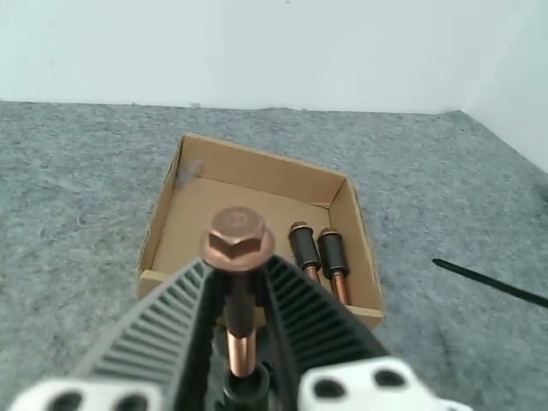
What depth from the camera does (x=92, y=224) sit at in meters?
0.291

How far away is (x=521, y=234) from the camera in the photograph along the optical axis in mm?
449

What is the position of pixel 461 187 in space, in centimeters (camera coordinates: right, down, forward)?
(23.9, -2.4, 48.9)

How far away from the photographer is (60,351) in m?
0.220

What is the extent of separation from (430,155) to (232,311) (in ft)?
1.549

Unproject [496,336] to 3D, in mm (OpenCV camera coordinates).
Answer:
(189, 109, 327)

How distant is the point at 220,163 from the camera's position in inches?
14.53

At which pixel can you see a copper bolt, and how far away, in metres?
(238, 244), 0.107 metres

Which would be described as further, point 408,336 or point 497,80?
point 497,80

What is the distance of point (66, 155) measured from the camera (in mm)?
341

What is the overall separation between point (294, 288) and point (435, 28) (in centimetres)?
58.2

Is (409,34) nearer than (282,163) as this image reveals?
No

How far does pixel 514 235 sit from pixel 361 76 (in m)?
0.291

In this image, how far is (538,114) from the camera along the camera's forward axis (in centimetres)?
64.9

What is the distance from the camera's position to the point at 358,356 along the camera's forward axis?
81mm

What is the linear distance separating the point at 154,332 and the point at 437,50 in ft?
2.087

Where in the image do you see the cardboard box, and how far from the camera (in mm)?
(258, 167), 375 mm

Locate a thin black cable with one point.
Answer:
[488,283]

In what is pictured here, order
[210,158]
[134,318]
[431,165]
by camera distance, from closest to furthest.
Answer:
[134,318] → [210,158] → [431,165]

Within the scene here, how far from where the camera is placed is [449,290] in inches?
13.88
